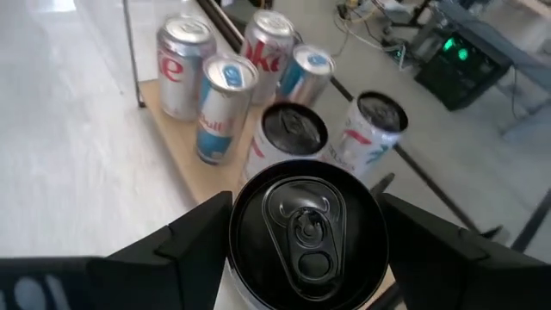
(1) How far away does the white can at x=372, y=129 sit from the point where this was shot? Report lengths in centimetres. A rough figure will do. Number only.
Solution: 25
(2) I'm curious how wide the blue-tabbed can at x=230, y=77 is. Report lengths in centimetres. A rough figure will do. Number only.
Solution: 5
